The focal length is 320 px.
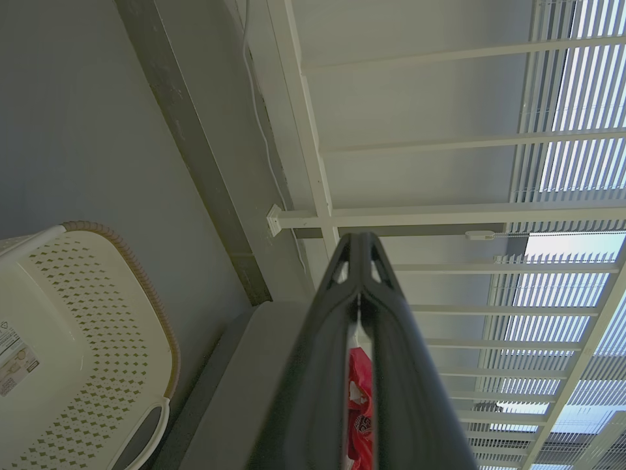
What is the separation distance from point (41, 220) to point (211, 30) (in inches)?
19.83

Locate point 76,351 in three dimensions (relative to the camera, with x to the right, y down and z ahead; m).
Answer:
(-0.341, 0.169, 0.490)

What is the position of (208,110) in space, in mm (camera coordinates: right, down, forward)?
(-217, -260, 678)

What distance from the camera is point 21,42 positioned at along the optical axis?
1.370ft

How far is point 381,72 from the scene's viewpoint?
0.855 m

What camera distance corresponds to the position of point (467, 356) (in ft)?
4.082

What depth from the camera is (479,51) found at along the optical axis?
1.836 feet

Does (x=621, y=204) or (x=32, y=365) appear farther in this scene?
(x=621, y=204)

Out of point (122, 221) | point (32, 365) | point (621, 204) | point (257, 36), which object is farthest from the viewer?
point (257, 36)

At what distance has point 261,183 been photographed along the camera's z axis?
0.908m

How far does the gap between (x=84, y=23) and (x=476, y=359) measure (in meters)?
1.517

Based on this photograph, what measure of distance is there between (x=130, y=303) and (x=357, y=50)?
794mm

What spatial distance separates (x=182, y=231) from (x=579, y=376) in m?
1.492

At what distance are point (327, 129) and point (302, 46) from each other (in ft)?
0.789

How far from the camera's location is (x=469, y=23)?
73.5 cm

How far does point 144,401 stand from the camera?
1.510ft

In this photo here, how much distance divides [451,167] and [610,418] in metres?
1.632

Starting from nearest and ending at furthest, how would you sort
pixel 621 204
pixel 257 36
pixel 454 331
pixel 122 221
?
1. pixel 122 221
2. pixel 621 204
3. pixel 257 36
4. pixel 454 331

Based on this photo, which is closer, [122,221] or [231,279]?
[122,221]

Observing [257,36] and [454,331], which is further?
[454,331]

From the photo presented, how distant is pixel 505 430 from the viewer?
1.554m

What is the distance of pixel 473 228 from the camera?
3.129 ft

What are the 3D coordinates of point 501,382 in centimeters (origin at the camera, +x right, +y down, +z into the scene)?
(81.5, 64.5, 131.1)
